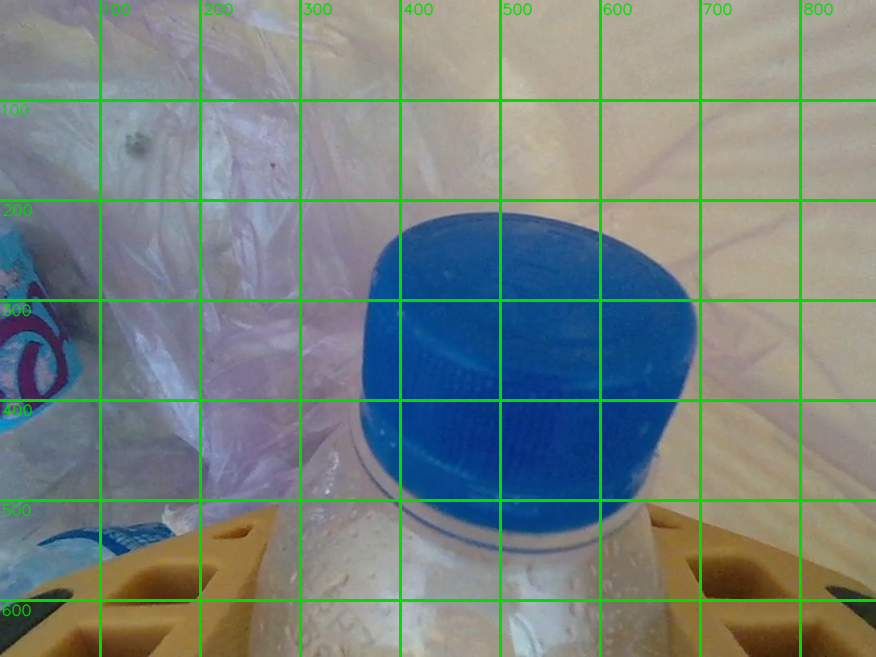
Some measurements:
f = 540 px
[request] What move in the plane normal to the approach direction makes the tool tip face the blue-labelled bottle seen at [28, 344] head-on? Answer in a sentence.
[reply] Slide 0.094 meters left and 0.016 meters up.
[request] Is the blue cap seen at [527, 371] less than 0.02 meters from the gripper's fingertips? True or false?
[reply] False.
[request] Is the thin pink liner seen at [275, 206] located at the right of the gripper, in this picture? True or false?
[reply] False.
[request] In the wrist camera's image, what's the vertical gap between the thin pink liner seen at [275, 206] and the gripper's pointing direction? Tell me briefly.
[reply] 0.038 meters up in the wrist view.
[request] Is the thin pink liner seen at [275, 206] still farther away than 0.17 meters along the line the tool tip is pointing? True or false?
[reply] False.
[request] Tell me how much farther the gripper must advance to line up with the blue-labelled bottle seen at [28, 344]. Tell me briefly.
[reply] Close to 0.038 meters.
